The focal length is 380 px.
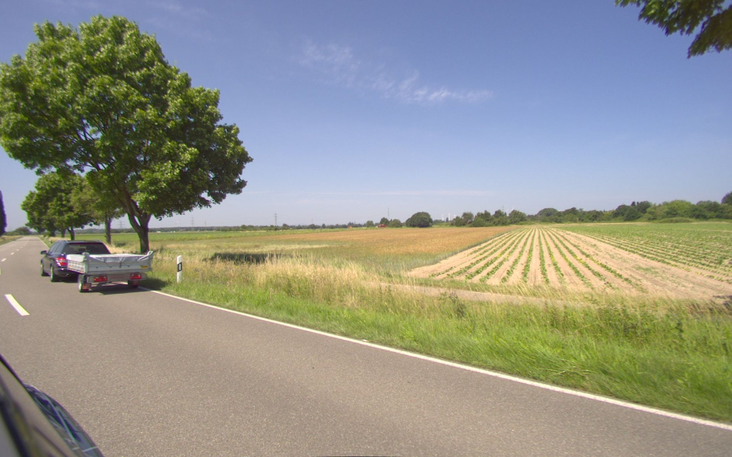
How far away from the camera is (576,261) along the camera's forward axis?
2614 cm

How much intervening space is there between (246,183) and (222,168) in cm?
307

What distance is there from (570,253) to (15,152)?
36.4 metres

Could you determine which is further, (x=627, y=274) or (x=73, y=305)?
(x=627, y=274)

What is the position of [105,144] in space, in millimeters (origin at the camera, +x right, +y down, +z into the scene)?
(-11393, -3575, 16978)

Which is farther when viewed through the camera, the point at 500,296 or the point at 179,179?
the point at 179,179

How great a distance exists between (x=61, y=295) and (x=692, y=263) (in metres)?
29.3

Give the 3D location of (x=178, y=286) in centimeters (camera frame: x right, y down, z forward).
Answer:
(-528, 166, 1102)

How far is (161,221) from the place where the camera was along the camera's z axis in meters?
21.9

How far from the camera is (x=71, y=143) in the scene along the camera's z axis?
20.2 m

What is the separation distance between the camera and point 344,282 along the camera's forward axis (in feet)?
30.5

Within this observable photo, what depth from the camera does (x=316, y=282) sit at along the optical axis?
9.69 m

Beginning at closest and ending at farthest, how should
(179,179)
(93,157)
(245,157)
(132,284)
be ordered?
(132,284)
(179,179)
(93,157)
(245,157)

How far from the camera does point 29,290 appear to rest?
1121 cm

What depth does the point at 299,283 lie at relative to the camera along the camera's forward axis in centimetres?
988

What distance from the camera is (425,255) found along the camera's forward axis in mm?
27146

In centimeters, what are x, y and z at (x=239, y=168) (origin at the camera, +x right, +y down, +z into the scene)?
(-728, -343, 2283)

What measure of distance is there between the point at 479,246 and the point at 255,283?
38.0 metres

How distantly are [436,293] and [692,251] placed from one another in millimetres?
28703

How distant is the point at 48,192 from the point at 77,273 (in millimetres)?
60976

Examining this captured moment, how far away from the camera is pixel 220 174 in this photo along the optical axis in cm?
2158

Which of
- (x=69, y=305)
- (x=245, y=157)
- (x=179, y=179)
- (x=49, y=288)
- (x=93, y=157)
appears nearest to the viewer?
(x=69, y=305)

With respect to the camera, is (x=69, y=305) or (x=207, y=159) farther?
(x=207, y=159)
